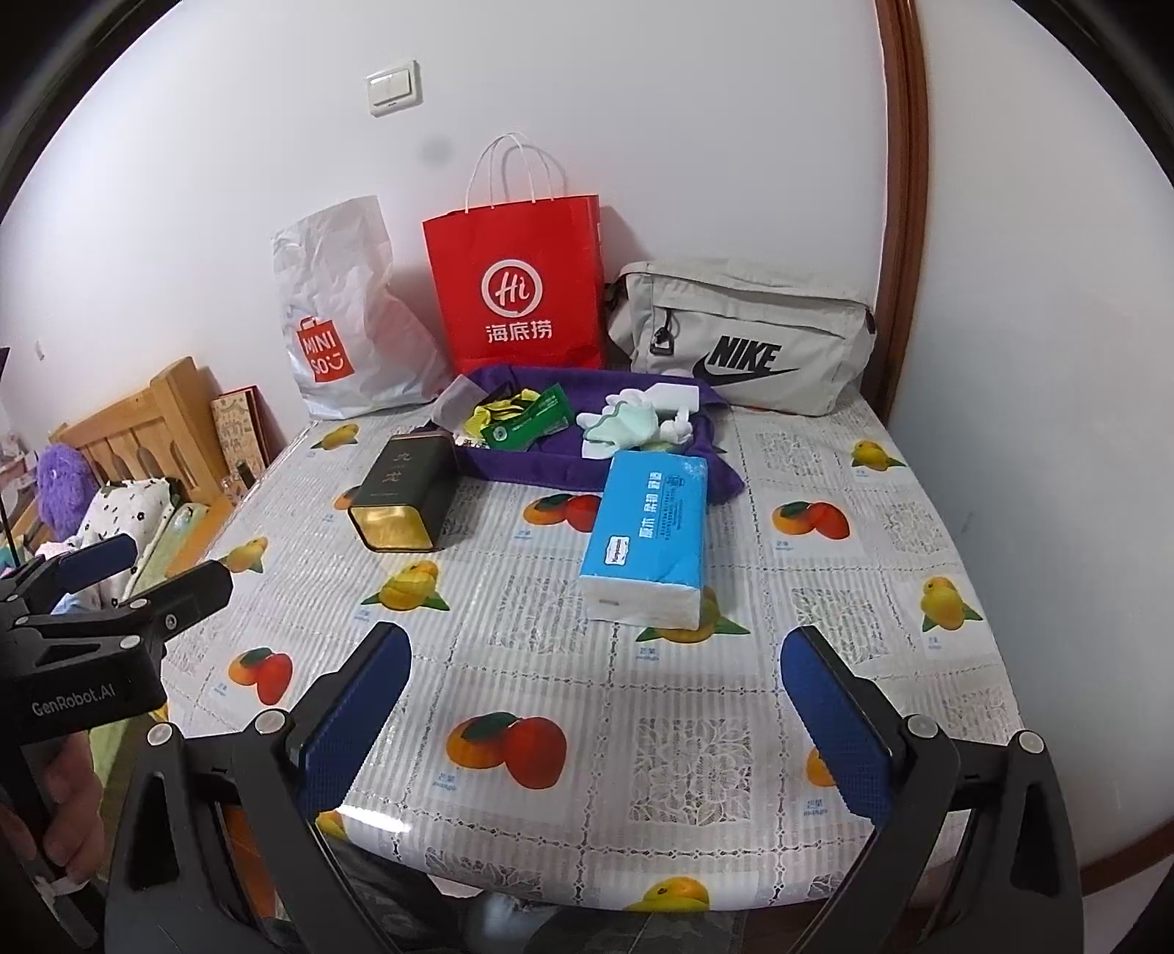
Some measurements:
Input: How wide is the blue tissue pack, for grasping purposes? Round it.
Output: 8 centimetres
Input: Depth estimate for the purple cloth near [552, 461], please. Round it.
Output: 46 centimetres
